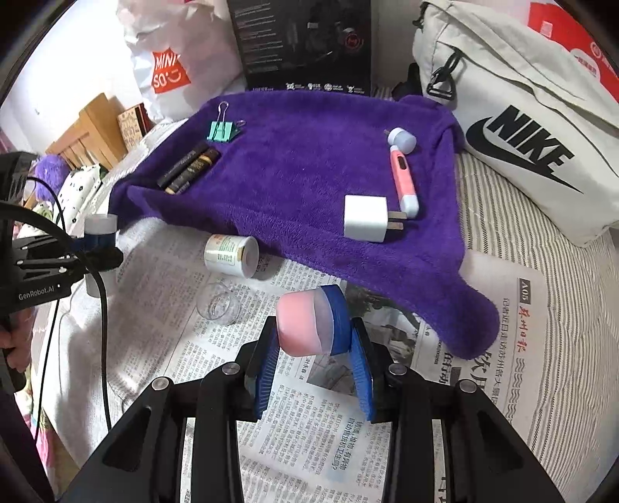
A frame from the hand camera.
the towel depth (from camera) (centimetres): 21.8
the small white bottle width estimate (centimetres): 2.7
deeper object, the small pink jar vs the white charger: white charger
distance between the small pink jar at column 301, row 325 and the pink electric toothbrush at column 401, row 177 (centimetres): 14.6
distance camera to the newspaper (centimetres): 11.2
